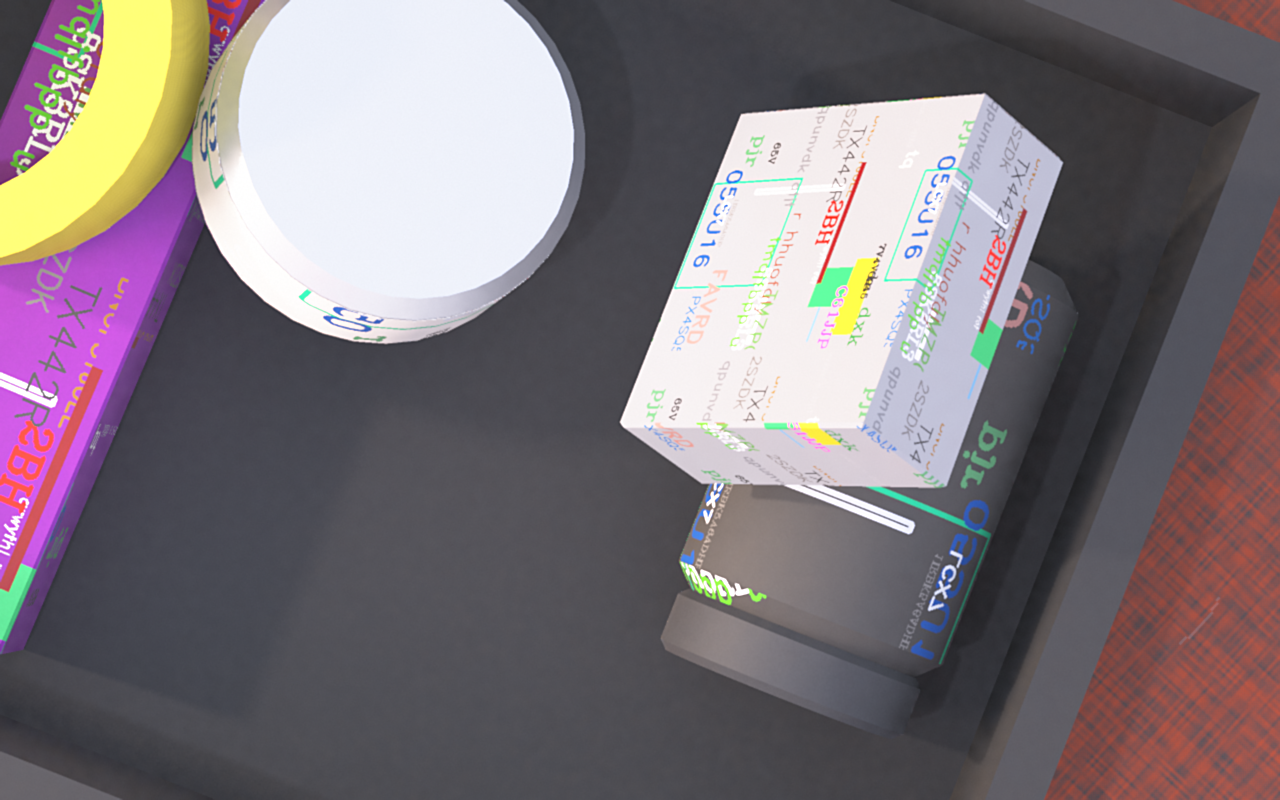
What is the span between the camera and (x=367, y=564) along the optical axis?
924 millimetres

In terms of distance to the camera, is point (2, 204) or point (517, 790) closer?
point (2, 204)

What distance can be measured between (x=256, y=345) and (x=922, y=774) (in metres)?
0.188

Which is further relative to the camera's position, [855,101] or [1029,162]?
[855,101]

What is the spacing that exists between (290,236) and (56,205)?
0.051 metres

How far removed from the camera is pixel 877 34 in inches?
36.54

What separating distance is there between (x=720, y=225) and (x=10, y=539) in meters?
0.179

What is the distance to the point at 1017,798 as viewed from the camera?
0.850 m

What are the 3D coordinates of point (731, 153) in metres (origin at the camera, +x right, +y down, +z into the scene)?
(0.020, -0.055, 0.867)

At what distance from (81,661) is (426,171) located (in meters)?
0.154

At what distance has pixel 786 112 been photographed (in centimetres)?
86.0

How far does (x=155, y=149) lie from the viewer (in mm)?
858

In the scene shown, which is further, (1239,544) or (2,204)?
(1239,544)

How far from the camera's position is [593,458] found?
0.925 meters

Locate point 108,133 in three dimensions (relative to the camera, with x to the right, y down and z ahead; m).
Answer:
(-0.115, -0.058, 0.839)

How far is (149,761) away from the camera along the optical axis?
922 millimetres

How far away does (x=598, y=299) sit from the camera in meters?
0.926
